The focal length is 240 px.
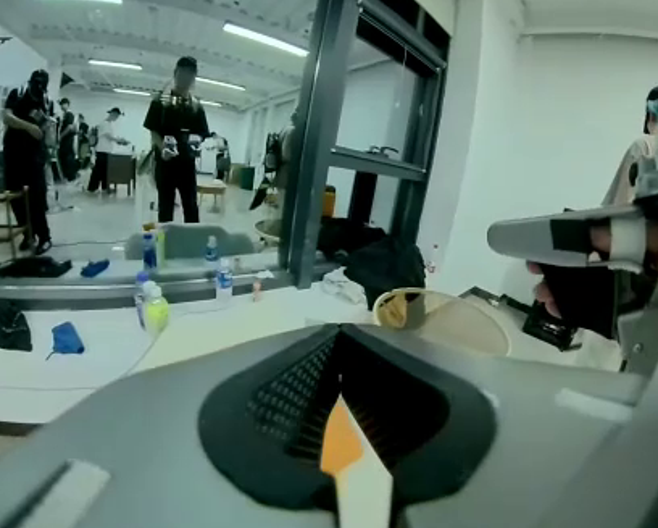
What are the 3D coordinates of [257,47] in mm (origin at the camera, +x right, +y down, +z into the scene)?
(-1271, -3476, 2951)

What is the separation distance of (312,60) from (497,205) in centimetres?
192.9

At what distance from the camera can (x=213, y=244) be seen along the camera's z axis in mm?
1119

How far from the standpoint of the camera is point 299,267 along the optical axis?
1.194m

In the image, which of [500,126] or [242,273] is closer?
[242,273]

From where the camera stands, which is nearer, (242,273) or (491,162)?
(242,273)

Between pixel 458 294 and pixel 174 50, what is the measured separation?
561.5cm

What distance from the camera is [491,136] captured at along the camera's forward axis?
138.9 cm

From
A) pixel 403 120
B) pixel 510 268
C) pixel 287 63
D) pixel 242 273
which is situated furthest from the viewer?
pixel 287 63

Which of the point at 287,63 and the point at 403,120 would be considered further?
the point at 287,63

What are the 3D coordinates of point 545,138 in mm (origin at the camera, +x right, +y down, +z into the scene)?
(1918, -1011, 1478)

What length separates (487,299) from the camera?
216.5 centimetres

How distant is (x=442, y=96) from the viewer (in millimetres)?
1280

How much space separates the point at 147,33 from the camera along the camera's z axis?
7.494 feet

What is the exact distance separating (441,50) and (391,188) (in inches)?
42.66

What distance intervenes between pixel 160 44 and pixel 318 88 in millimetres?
4472

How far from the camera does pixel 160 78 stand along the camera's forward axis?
3.638 meters

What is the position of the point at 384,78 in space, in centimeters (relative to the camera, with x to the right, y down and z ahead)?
(75.2, -250.9, 264.7)

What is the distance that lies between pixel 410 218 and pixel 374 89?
93.00 inches

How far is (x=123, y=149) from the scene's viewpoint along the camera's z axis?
11.729ft

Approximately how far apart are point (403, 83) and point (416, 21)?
485 mm

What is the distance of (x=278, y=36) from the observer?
2.337 metres

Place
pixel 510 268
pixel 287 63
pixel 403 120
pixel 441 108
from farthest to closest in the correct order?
pixel 287 63, pixel 510 268, pixel 403 120, pixel 441 108
